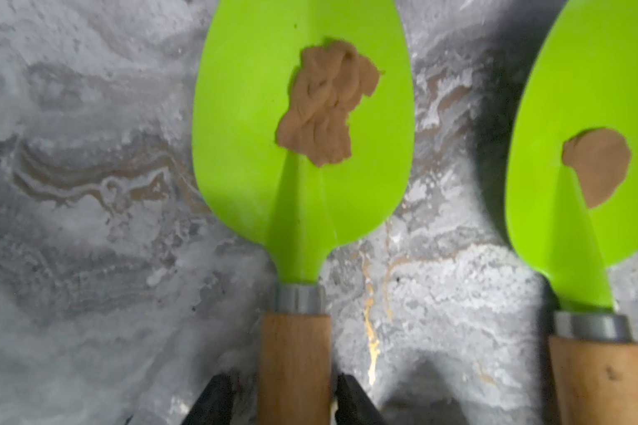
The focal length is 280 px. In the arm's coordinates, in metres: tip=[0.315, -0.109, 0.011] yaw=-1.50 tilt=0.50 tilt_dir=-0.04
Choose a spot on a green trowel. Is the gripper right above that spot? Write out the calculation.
Green trowel: pixel (303, 224)
Where the gripper would land: (288, 393)
Gap right in the picture ~ 0.004 m
Gap up in the picture ~ 0.054 m
Picture right, in the arm's axes = (cos(yaw), sin(yaw)) = (cos(-1.50), sin(-1.50)) = (0.071, -0.997)
Picture up, in the arm's axes = (-sin(yaw), cos(yaw)) = (0.997, 0.071)
Move = gap right * picture right + gap up * picture up = 0.004 * (0.071, -0.997) + 0.054 * (0.997, 0.071) = (0.054, 0.000) m
Goal = tip + move = (0.315, -0.109) + (0.054, 0.000) = (0.369, -0.109) m
Distance to move = sqrt(0.054**2 + 0.000**2) = 0.054 m
Lined up (within 0.02 m)? 0.054 >= 0.02, so no
